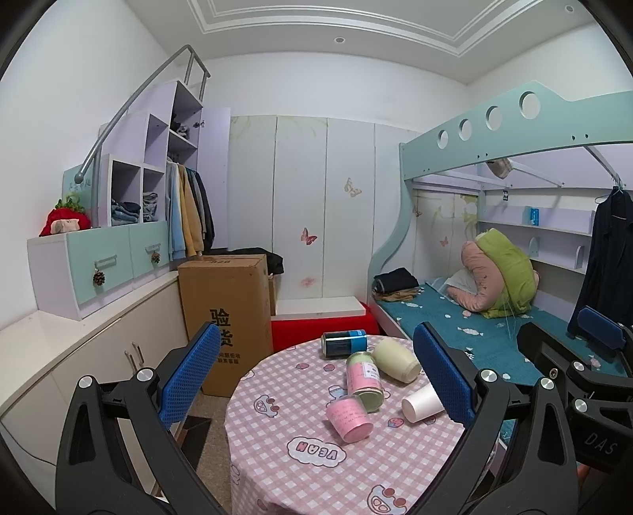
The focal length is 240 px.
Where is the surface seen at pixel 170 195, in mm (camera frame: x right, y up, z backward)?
(-820, 329, -1153)

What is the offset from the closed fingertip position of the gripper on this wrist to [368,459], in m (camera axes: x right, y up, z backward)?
(0.079, -0.283, -0.141)

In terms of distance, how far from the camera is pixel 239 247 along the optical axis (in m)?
1.784

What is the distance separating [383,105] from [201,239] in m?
1.774

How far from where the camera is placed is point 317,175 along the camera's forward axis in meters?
1.768

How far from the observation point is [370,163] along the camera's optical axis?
1.795m

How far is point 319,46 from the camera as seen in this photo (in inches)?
61.76

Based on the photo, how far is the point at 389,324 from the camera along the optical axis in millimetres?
1481

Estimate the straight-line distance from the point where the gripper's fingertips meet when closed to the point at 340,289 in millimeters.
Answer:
1829

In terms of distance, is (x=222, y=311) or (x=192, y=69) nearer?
(x=222, y=311)

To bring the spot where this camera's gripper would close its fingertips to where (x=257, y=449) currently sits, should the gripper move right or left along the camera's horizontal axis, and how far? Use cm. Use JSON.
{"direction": "left", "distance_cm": 9.7}

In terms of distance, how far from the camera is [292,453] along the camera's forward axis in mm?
290

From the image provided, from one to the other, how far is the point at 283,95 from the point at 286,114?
0.192 m

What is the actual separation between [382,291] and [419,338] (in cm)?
164.2

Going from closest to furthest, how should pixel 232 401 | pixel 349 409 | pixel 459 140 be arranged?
1. pixel 349 409
2. pixel 232 401
3. pixel 459 140

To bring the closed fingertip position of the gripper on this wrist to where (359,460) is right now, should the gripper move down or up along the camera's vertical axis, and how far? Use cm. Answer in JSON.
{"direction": "down", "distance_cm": 28.3}

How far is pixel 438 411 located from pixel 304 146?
1.802 meters

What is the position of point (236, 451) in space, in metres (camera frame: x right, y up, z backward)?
(-0.131, -0.316, -0.280)

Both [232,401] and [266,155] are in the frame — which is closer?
[232,401]

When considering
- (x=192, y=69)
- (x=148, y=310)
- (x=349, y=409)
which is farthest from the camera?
(x=192, y=69)

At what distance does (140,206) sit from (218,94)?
129.9cm

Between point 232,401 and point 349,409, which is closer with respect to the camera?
point 349,409

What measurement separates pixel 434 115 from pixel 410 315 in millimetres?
1797

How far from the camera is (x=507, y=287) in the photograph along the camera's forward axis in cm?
120.8

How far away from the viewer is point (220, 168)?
1606 mm

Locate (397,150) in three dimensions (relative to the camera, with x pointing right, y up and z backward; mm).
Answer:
(662, 858, -1801)

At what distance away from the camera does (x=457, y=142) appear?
3.506ft
